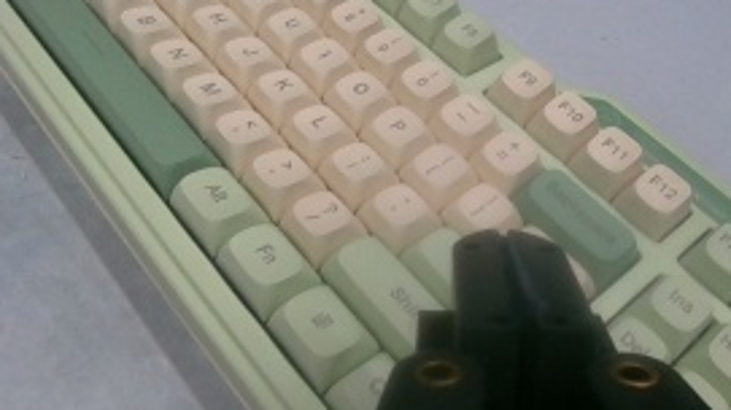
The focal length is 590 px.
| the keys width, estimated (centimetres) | 1.6 |
